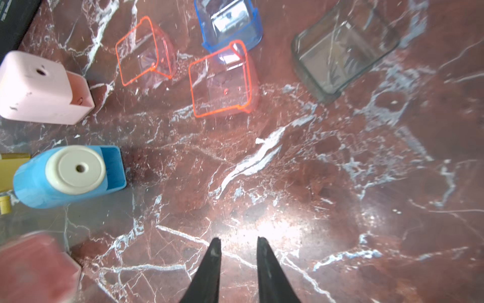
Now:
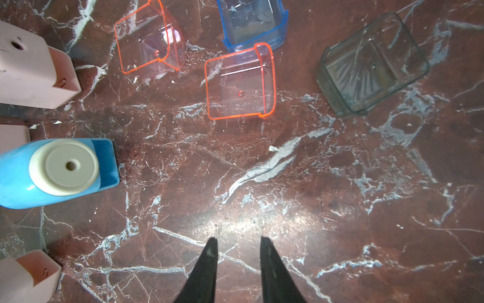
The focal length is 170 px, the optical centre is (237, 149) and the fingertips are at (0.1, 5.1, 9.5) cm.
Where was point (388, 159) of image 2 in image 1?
[375, 140]
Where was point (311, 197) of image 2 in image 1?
[300, 186]
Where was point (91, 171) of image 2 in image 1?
[98, 173]
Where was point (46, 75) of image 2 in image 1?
[64, 95]
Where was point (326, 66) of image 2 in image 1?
[301, 54]
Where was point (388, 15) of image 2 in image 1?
out of view
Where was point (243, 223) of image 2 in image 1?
[236, 217]
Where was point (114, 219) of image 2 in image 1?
[123, 220]
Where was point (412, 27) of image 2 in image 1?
[385, 6]
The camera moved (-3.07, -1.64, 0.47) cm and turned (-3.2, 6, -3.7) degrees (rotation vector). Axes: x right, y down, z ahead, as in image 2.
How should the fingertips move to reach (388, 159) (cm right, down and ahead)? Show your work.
Same point in image 1: (375, 140)
Lens distortion: small
Without the rotation = (375, 140) rotated by (3.2, -6, 3.7) degrees = (349, 139)
Parallax in x = 349 − 388 = -39 px
Pixels from centre = 349 − 237 = 112 px
Depth = (focal length × move right − pixels from centre × move ahead) ÷ parallax = (170 × (-3.07) − 112 × 0.47) ÷ (-39) = (-521.9 − 52.64) ÷ (-39) = -574.54 ÷ (-39) = 14.7 cm
Right of the camera = (x − centre x) × depth ÷ focal length = (388 − 237) × 14.7 ÷ 170 = 13.1 cm
Down from the camera = (y − centre y) × depth ÷ focal length = (159 − 149) × 14.7 ÷ 170 = 0.9 cm
Offset = (right, down, depth) − fingertips = (13.1, 0.9, 14.7) − (0.1, 5.1, 9.5) = (13.0, -4.2, 5.2) cm
Would the fingertips close on that exact spot? no
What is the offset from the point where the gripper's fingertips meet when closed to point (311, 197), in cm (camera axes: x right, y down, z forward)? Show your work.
Same point in image 1: (300, 186)
Lens distortion: small
Without the rotation = (300, 186) rotated by (3.2, -6, 3.7) degrees = (278, 178)
Parallax in x = 278 − 311 = -33 px
Pixels from centre = 278 − 237 = 41 px
Depth = (focal length × move right − pixels from centre × move ahead) ÷ parallax = (170 × (-3.07) − 41 × 0.47) ÷ (-33) = (-521.9 − 19.27) ÷ (-33) = -541.17 ÷ (-33) = 16.4 cm
Right of the camera ≈ 7.1 cm
Down from the camera ≈ 4.3 cm
Offset = (right, down, depth) − fingertips = (7.1, 4.3, 16.4) − (0.1, 5.1, 9.5) = (7.0, -0.8, 6.9) cm
Would the fingertips close on that exact spot? no
